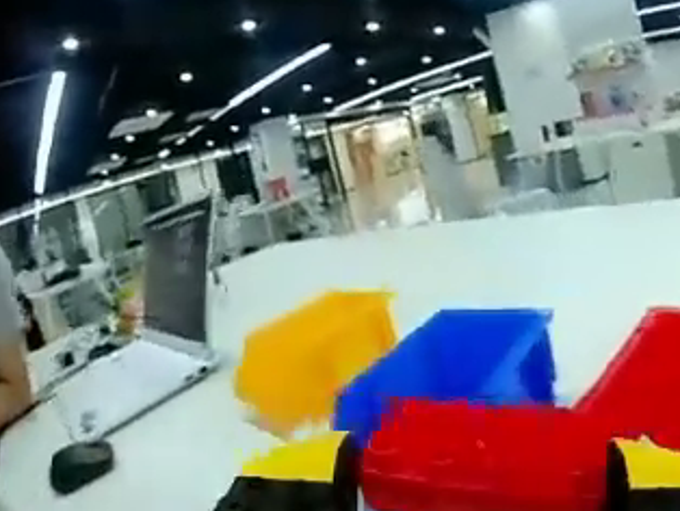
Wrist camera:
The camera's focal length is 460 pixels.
In this image, the depth of the blue bin at (447, 354) is roughly 0.39 meters.
Of point (299, 494) and point (520, 66), the more remote from the camera is point (520, 66).
Of point (334, 200) and the red block at (479, 466), the one with the larger depth is point (334, 200).
A straight line from the red block at (479, 466) to the blue bin at (447, 354) would be 0.30 meters long.
